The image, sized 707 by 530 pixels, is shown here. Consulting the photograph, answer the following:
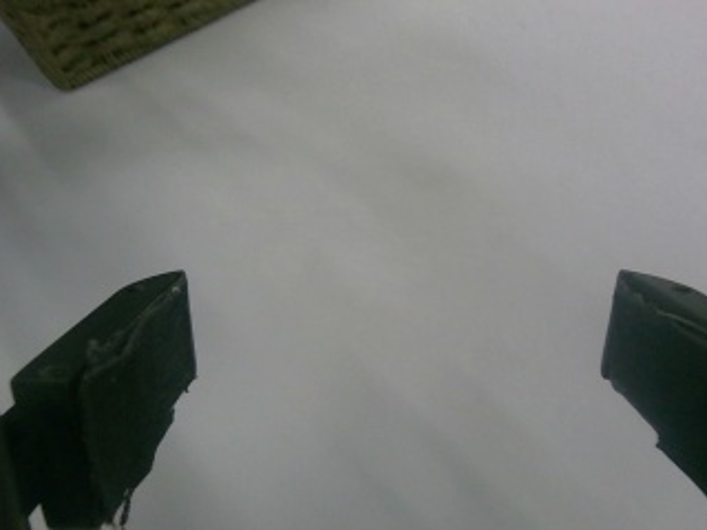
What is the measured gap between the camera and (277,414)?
180 millimetres

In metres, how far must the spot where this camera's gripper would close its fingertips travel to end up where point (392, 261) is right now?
0.101

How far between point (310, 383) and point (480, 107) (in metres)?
0.176

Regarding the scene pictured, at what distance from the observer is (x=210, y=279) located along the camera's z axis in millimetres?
213

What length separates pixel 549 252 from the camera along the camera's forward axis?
0.211m

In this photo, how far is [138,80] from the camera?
28.7cm

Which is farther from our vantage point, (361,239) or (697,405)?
(361,239)

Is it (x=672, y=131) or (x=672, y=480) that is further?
(x=672, y=131)

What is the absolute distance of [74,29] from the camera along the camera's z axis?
267 mm

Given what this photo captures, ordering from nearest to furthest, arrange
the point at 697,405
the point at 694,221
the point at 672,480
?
1. the point at 697,405
2. the point at 672,480
3. the point at 694,221

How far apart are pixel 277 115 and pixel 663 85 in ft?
0.710

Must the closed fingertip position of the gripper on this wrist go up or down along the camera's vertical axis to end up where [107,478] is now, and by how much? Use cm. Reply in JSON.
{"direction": "down", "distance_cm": 2.2}

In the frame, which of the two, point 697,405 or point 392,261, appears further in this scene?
point 392,261

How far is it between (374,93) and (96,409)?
0.244 metres

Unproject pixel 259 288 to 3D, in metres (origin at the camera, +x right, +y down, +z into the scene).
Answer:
(-0.041, 0.010, 0.209)

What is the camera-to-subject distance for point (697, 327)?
0.070 meters

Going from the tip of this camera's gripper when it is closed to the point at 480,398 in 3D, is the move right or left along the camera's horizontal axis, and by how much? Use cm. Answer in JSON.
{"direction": "right", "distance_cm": 3.8}

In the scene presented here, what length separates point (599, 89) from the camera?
0.871 ft

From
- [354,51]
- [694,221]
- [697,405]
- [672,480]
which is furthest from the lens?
[354,51]

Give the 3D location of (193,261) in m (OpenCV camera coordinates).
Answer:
(-0.073, -0.002, 0.218)

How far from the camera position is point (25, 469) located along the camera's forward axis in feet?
0.199

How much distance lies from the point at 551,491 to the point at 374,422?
2.53 inches

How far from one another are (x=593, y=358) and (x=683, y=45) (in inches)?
8.64

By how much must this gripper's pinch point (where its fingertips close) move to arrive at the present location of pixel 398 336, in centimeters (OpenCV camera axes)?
(0.9, 2.3, 8.2)

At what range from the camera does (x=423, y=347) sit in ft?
0.629

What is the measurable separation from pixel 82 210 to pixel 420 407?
18.7 centimetres

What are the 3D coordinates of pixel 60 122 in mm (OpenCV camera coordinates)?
(-165, -81, 271)
